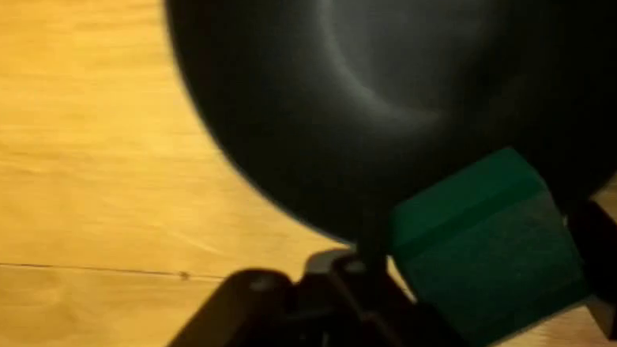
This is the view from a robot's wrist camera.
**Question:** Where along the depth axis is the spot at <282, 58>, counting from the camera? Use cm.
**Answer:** 26.8 cm

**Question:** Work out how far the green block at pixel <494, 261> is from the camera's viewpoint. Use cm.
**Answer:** 13.0 cm

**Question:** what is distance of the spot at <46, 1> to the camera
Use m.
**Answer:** 0.326 m

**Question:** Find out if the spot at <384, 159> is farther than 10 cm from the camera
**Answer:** Yes

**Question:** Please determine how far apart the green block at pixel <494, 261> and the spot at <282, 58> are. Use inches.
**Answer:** 6.5 in

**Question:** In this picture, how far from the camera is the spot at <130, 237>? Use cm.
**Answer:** 35.8 cm

